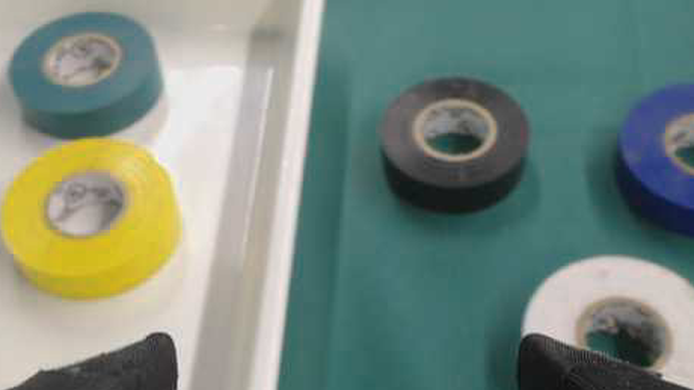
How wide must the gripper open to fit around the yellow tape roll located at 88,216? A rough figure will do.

0.07 metres

